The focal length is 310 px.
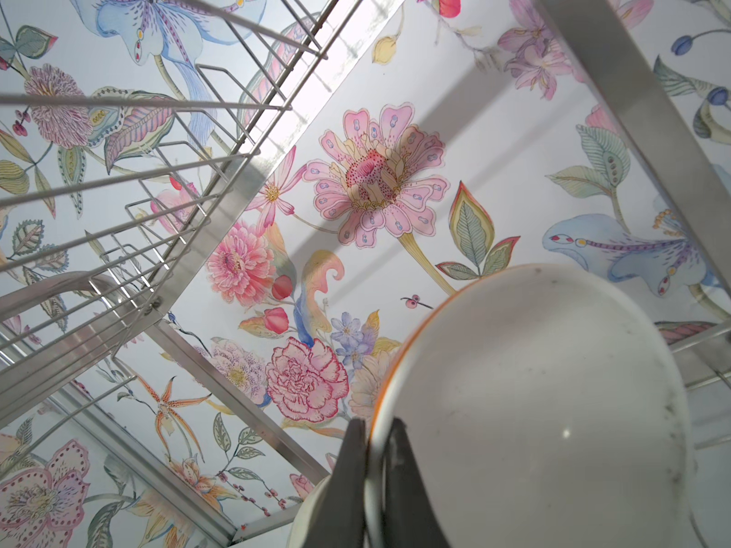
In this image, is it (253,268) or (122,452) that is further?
(122,452)

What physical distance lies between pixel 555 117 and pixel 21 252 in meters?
0.78

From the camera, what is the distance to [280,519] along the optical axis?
1.941ft

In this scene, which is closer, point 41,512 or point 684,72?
point 684,72

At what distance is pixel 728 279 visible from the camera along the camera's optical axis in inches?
6.37

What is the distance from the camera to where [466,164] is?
0.29m

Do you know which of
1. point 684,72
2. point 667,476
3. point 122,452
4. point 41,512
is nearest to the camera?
point 667,476

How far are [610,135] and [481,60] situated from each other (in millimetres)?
127

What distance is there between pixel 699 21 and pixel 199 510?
38.61 inches

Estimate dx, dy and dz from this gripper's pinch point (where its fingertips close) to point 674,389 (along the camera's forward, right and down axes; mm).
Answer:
(19, 116, -5)

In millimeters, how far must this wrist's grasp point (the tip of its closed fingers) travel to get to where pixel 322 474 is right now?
296

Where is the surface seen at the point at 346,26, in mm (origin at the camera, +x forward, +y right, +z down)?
(159, -10, -125)

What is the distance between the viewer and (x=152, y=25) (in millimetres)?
315

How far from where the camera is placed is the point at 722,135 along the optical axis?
23.5cm

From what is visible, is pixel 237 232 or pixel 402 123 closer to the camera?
pixel 402 123

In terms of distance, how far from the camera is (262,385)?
1.635 feet

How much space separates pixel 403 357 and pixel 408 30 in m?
0.28

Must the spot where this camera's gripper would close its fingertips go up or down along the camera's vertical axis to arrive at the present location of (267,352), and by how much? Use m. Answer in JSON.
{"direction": "down", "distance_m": 0.062}

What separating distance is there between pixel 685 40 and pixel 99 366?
34.80 inches

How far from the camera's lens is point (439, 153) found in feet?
0.97

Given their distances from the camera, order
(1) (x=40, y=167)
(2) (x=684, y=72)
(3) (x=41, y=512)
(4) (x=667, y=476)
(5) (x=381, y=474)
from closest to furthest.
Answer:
1. (5) (x=381, y=474)
2. (4) (x=667, y=476)
3. (2) (x=684, y=72)
4. (1) (x=40, y=167)
5. (3) (x=41, y=512)

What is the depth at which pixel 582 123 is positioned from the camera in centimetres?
25.6

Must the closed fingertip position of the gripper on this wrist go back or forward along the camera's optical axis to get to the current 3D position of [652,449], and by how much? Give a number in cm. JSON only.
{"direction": "forward", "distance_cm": 2.3}

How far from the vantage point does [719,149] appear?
23.9 centimetres

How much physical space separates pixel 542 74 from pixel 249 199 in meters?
0.26

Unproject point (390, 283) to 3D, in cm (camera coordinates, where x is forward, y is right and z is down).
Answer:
(36.9, 3.0, 1.0)

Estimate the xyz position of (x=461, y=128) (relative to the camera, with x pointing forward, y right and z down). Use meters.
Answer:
(0.281, 0.091, -0.129)
